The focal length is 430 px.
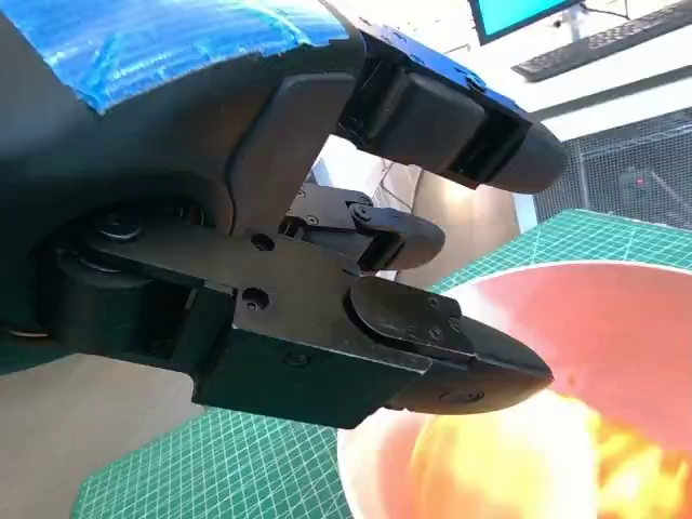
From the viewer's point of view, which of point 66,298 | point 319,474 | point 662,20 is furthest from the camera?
point 662,20

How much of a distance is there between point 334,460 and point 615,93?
894mm

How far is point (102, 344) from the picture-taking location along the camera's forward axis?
6.3cm

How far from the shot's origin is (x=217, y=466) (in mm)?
343

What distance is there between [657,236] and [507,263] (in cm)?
13.4

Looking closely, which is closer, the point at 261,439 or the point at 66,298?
the point at 66,298

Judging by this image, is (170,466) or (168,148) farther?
(170,466)

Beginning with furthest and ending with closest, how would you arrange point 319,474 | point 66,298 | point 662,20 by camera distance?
point 662,20 > point 319,474 > point 66,298

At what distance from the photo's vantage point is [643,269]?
7.74 inches

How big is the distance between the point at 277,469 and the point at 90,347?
0.961 feet

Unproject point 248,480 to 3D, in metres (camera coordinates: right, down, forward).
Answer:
(-0.073, 0.165, 0.319)

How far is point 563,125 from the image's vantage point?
87.6 cm

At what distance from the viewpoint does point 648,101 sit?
0.824m

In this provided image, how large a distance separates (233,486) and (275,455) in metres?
0.037

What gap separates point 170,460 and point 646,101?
1002 mm

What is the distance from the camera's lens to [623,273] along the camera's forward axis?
205 mm

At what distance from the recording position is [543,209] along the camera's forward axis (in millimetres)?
1041

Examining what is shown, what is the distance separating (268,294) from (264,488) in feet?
0.958

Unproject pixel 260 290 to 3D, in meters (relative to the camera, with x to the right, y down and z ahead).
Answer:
(-0.013, 0.004, 0.067)

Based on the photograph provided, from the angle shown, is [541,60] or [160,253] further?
[541,60]

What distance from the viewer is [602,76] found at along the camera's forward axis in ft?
2.670

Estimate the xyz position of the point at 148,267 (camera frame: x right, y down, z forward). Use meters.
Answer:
(-0.027, 0.001, 0.059)

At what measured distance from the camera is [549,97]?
2.764ft
